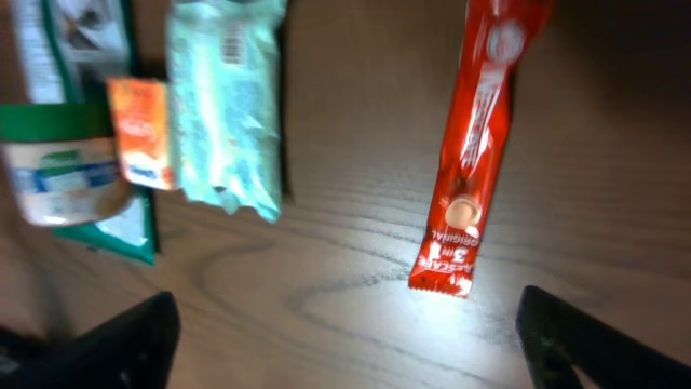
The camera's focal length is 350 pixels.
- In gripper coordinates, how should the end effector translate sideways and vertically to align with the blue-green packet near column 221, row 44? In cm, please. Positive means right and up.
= -7.1, 6.5
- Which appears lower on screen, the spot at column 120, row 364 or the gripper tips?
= the spot at column 120, row 364
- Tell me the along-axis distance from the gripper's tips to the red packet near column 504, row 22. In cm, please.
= 9.1
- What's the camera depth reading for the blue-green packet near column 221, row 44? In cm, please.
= 20.2
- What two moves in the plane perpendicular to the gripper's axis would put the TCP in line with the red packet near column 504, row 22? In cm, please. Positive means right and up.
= 6.8, 7.6
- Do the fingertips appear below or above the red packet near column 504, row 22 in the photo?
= below
